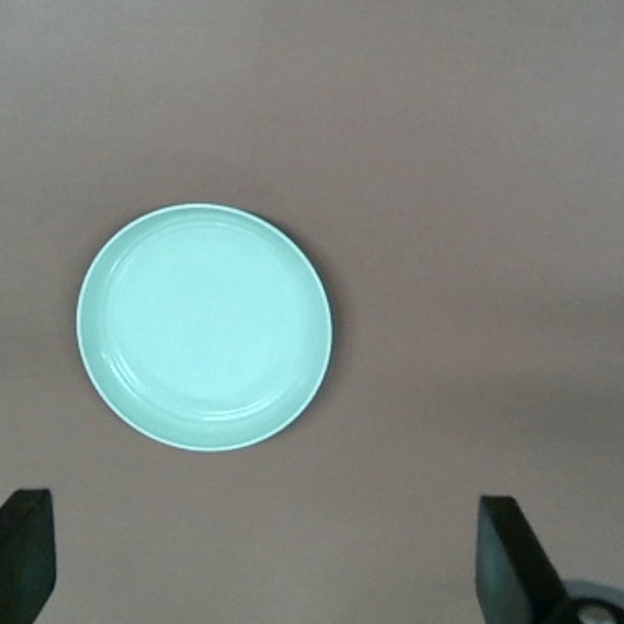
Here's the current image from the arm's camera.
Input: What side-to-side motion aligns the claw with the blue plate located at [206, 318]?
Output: 76 mm left
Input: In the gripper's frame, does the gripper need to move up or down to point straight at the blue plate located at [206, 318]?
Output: down
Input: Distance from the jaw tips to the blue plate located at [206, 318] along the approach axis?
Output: about 412 mm
